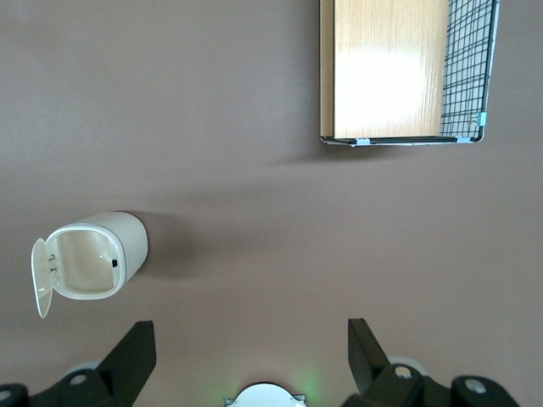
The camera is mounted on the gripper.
(1) What is the true 3D distance from point 165,80 to point 207,245? In inches, please. Round it. Just the number.
Solution: 13
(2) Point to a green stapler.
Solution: Not in frame.
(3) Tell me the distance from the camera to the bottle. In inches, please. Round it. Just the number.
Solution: No bottle in view.
(4) Which is nearer to us in this shot, the trash can or point 442,52?
Solution: point 442,52
